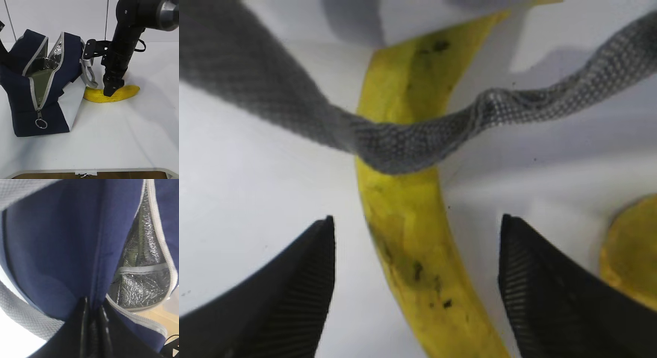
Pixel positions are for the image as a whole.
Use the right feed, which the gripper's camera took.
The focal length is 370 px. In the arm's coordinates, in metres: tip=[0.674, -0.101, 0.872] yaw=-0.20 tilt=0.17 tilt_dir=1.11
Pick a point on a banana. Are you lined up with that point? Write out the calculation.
Banana: at (395, 81)
Going straight down, the gripper lands at: (412, 211)
Gap right in the image ≈ -0.005 m
Gap up in the image ≈ 0.051 m
Image right, in the arm's axes = (cos(yaw), sin(yaw)) = (cos(-0.20), sin(-0.20)) = (0.980, -0.199)
Image up, in the arm's axes = (-sin(yaw), cos(yaw)) = (0.199, 0.980)
Move = gap right · image right + gap up · image up = -0.005 · (0.980, -0.199) + 0.051 · (0.199, 0.980) = (0.005, 0.051) m
Target = tip + move = (0.674, -0.101) + (0.005, 0.051) = (0.679, -0.050) m
Distance to move = √(0.005² + 0.051²) = 0.051 m
Lined up (within 0.02 m)? 0.051 ≥ 0.02, so no
